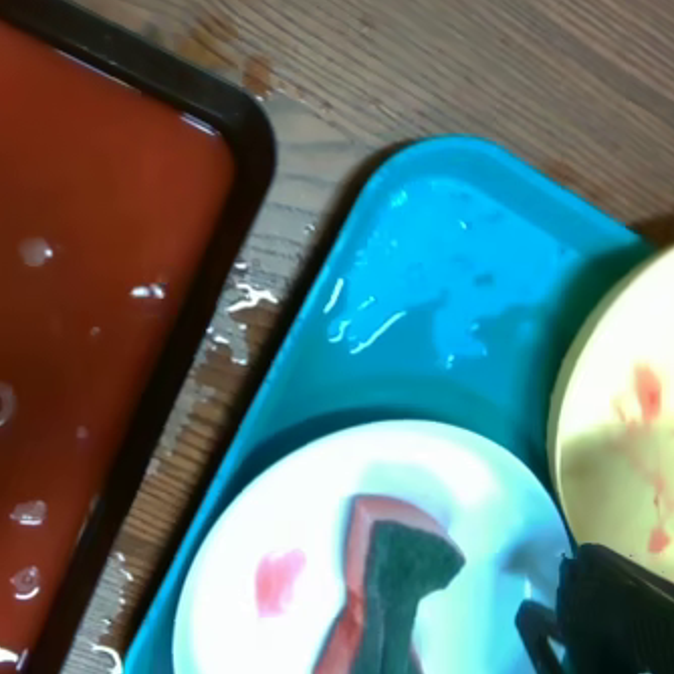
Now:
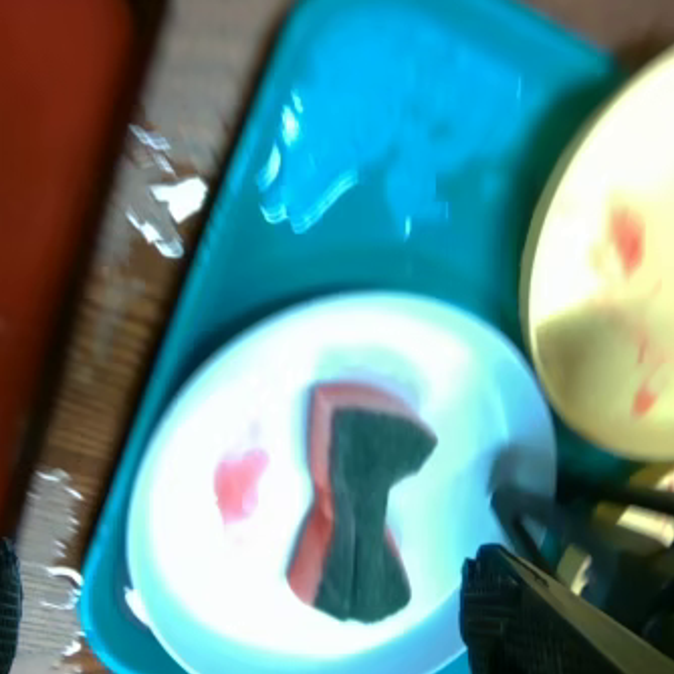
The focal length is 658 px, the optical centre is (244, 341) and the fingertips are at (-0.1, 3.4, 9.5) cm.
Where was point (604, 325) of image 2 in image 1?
[623, 468]
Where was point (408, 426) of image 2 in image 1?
[440, 544]
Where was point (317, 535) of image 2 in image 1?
[346, 639]
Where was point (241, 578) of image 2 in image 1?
[269, 670]
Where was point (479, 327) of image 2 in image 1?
[510, 459]
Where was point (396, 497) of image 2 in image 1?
[424, 610]
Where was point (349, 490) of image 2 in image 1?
[381, 599]
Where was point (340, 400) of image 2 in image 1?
[379, 514]
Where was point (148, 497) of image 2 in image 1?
[195, 585]
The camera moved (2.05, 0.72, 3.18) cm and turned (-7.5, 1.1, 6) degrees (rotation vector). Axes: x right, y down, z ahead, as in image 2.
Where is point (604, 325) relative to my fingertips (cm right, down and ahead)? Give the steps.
Same point in image 1: (623, 468)
Lens distortion: small
Without the rotation = (623, 468) rotated by (7.5, -1.1, -6) degrees = (608, 341)
Shift in y = 341 - 325 = 16 px
Pixels from centre = 341 - 341 = 0 px
Depth = (focal length × move down - pixels from centre × move ahead) / shift = (658 × 0.72 - 0 × 3.18) / 16 = (473.76 - 0) / 16 = 473.76 / 16 = 29.6 cm
Right of the camera = (x - centre x) × depth / focal length = (604 - 244) × 29.6 / 658 = 16.2 cm
Down from the camera = (y - centre y) × depth / focal length = (325 - 341) × 29.6 / 658 = -0.7 cm
Offset = (right, down, depth) - fingertips = (16.2, -0.7, 29.6) - (-0.1, 3.4, 9.5) = (16.3, -4.1, 20.1) cm
Would closing now pinch that exact spot? no
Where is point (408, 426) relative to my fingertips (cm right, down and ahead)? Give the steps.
Same point in image 1: (440, 544)
Lens distortion: small
Without the rotation = (440, 544) rotated by (7.5, -1.1, -6) degrees = (436, 432)
Shift in x = 436 - 408 = 28 px
Pixels from centre = 436 - 244 = 192 px
Depth = (focal length × move right - pixels from centre × move ahead) / shift = (658 × 2.05 - 192 × 3.18) / 28 = (1348.9 - 610.56) / 28 = 738.34 / 28 = 26.4 cm
Right of the camera = (x - centre x) × depth / focal length = (408 - 244) × 26.4 / 658 = 6.6 cm
Down from the camera = (y - centre y) × depth / focal length = (426 - 341) × 26.4 / 658 = 3.4 cm
Offset = (right, down, depth) - fingertips = (6.6, 3.4, 26.4) - (-0.1, 3.4, 9.5) = (6.7, 0.0, 16.9) cm
Would closing now pinch that exact spot? no
